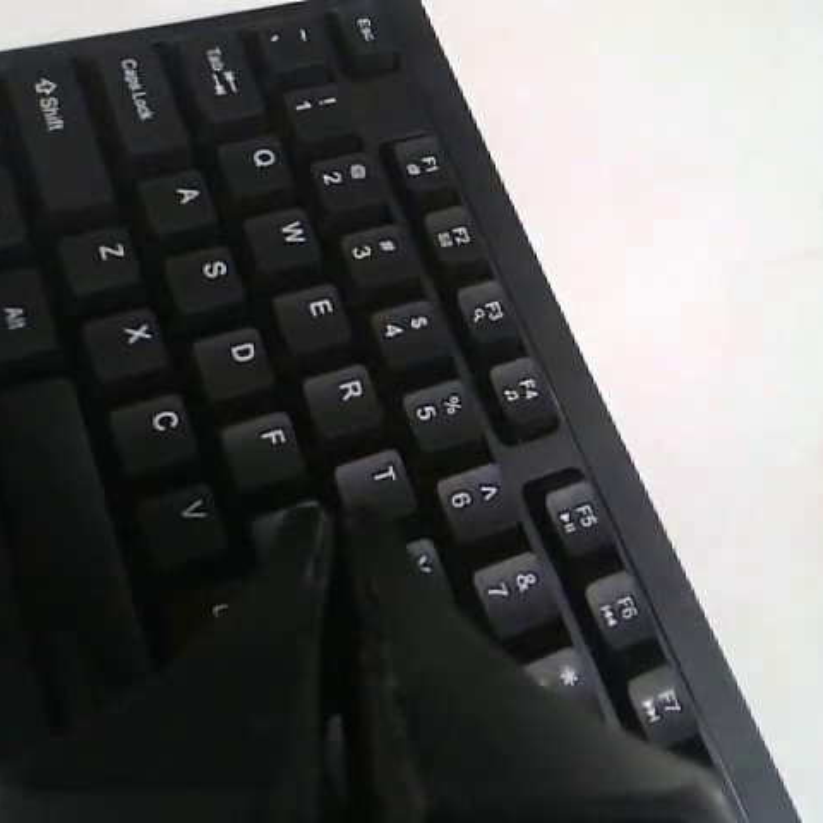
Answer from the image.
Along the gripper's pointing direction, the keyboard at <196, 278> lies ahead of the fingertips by 2.8 inches.
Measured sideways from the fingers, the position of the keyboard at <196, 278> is 1.1 inches left.
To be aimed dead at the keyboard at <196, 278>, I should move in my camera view up.
